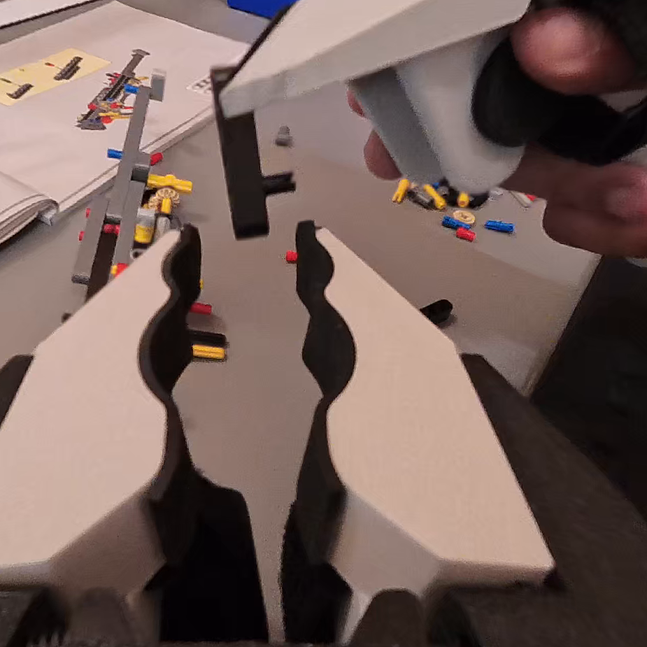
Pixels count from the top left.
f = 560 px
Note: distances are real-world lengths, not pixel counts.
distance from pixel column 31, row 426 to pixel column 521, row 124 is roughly 12.4 cm
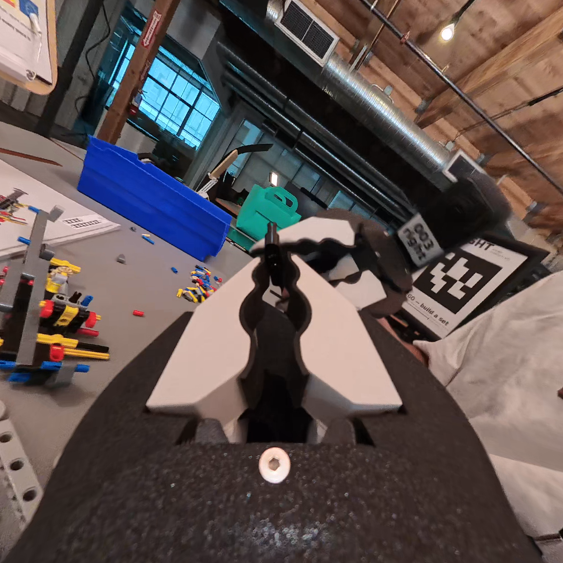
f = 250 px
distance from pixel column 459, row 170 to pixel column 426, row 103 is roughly 120.3 cm
